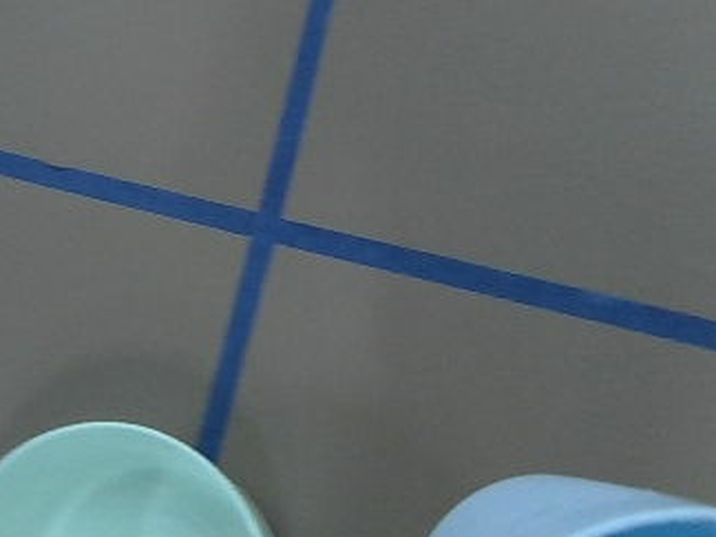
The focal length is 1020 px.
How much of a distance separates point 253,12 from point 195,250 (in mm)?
102

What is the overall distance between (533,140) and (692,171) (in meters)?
0.057

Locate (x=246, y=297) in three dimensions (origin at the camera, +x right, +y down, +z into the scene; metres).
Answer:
(-0.043, 0.011, 0.394)

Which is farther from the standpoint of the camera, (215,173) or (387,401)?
(215,173)

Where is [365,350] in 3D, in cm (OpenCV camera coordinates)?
(0.3, 3.0, 38.0)

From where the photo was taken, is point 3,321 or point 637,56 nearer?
point 637,56

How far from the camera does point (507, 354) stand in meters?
0.366

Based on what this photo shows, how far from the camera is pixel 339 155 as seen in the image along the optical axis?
394 millimetres

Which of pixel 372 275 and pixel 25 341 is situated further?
pixel 25 341

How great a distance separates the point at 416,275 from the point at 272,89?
0.318 ft

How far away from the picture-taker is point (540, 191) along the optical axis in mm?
373

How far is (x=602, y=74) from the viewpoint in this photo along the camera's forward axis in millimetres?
374

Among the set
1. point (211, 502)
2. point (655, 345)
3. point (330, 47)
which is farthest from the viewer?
point (330, 47)

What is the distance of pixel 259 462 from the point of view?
0.383m

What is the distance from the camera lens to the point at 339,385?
0.380 metres

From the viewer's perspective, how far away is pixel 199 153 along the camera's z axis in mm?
409

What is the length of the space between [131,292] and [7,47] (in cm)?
12.9

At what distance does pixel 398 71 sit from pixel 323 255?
3.05 inches

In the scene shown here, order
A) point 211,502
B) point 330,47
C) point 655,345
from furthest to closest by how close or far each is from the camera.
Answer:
point 330,47, point 211,502, point 655,345

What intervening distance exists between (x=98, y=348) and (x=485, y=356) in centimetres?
15.3

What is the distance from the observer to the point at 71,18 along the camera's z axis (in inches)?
17.13

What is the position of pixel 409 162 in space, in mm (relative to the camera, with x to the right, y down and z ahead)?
(20, -41, 387)

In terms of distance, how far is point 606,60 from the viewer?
37.4 cm
